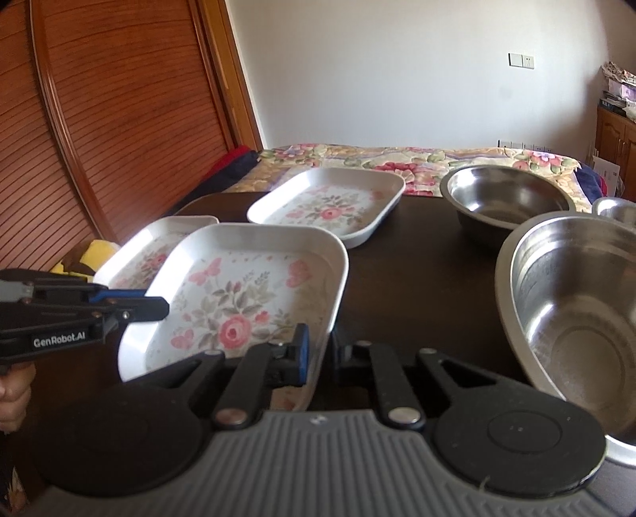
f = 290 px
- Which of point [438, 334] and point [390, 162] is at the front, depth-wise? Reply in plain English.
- Point [438, 334] sits closer.
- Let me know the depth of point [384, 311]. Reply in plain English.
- Depth: 19.4 centimeters.
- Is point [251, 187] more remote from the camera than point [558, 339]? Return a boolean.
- True
